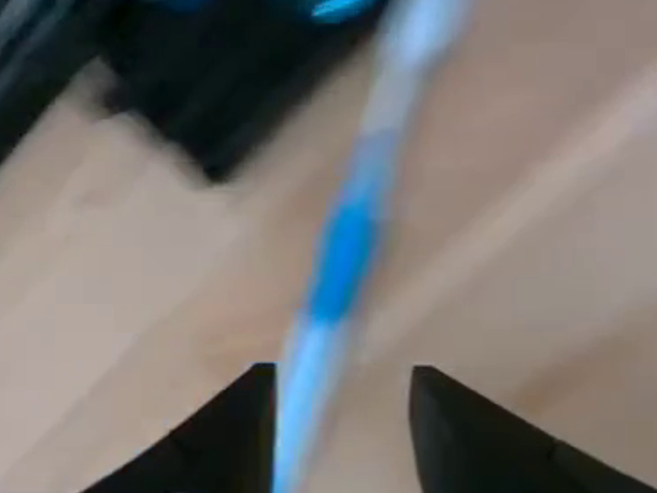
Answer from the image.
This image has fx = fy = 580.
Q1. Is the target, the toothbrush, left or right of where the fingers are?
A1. It's right for the toothbrush.

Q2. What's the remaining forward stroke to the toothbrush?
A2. 8.9 centimeters in the pointing direction.

